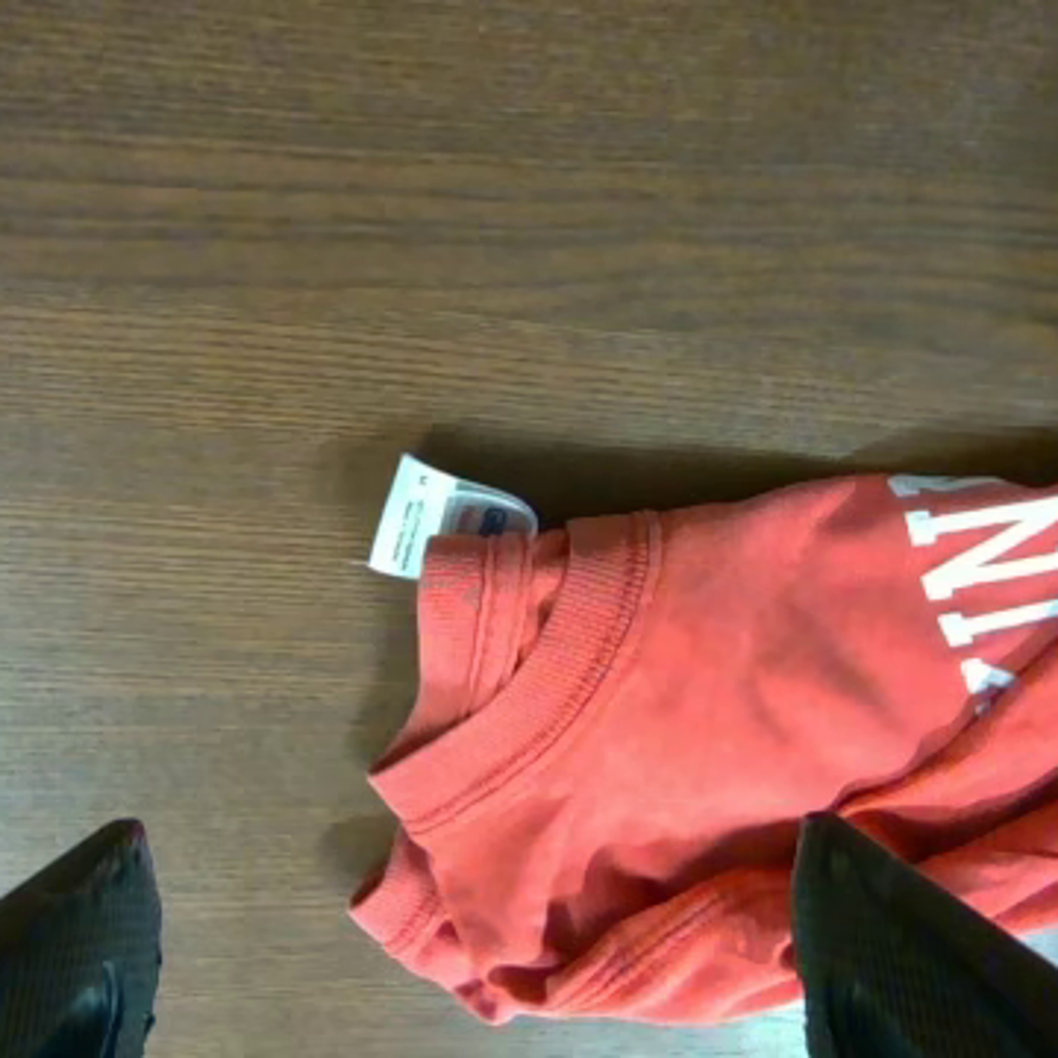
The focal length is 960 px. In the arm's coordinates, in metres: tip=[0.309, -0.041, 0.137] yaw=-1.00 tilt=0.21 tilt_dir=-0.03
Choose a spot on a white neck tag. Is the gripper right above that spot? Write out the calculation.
White neck tag: at (442, 504)
Going straight down, the gripper lands at: (407, 509)
Gap right in the image ≈ 0.008 m
Gap up in the image ≈ 0.001 m
Image right, in the arm's axes = (cos(yaw), sin(yaw)) = (cos(-1.00), sin(-1.00)) = (0.540, -0.841)
Image up, in the arm's axes = (-sin(yaw), cos(yaw)) = (0.841, 0.540)
Move = gap right × image right + gap up × image up = 0.008 × (0.540, -0.841) + 0.001 × (0.841, 0.540) = (0.005, -0.006) m
Goal = tip + move = (0.309, -0.041) + (0.005, -0.006) = (0.314, -0.047) m
Length of the move = √(0.005² + (-0.006)²) = 0.008 m
Lined up (within 0.02 m)? 0.008 < 0.02, so yes
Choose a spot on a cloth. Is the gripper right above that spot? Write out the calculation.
Cloth: at (971, 659)
Going straight down, the gripper lands at: (407, 509)
Gap right in the image ≈ 0.142 m
Gap up in the image ≈ -0.039 m
Image right, in the arm's axes = (cos(yaw), sin(yaw)) = (cos(-1.00), sin(-1.00)) = (0.540, -0.841)
Image up, in the arm's axes = (-sin(yaw), cos(yaw)) = (0.841, 0.540)
Move = gap right × image right + gap up × image up = 0.142 × (0.540, -0.841) + (-0.039) × (0.841, 0.540) = (0.044, -0.140) m
Goal = tip + move = (0.309, -0.041) + (0.044, -0.140) = (0.353, -0.181) m
Length of the move = √(0.044² + (-0.140)²) = 0.147 m
Lined up (within 0.02 m)? 0.147 ≥ 0.02, so no
